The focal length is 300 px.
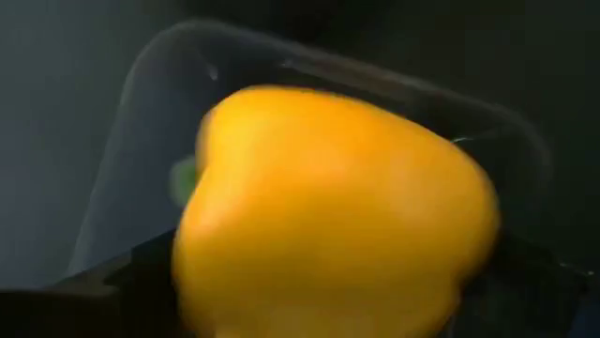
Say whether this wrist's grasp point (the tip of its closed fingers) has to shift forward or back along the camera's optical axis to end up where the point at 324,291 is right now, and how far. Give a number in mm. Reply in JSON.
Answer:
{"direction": "back", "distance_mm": 37}

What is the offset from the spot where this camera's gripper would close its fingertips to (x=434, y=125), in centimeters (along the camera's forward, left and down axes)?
(6.1, -6.4, -4.6)

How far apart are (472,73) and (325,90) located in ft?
0.273

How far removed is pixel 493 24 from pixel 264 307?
19.1 cm

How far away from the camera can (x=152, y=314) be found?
68mm

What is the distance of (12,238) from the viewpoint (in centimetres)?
18.3

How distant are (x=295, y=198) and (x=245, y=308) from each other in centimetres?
3.0

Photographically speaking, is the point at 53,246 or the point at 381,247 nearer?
the point at 381,247

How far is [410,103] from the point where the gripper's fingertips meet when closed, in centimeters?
9.9

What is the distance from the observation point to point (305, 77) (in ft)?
0.578

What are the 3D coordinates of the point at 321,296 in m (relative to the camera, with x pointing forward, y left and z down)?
(0.073, -0.004, 0.030)

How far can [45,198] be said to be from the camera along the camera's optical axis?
183 millimetres

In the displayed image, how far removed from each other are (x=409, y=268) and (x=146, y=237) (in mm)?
161

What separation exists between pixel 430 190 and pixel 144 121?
0.170 metres

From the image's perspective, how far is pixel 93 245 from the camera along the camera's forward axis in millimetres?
182

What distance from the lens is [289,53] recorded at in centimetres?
17.7

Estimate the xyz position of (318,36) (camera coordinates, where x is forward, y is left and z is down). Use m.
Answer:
(0.176, -0.009, -0.079)

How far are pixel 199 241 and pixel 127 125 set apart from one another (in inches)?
5.75

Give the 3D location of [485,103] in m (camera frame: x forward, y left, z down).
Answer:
(0.169, -0.102, -0.038)

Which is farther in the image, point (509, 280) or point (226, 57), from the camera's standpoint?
point (226, 57)

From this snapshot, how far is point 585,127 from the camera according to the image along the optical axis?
0.165 m

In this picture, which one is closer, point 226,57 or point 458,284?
point 458,284

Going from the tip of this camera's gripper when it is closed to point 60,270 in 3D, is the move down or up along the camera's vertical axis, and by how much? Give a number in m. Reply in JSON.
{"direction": "down", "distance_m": 0.040}

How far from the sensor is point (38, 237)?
0.182m

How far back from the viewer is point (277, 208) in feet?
0.229
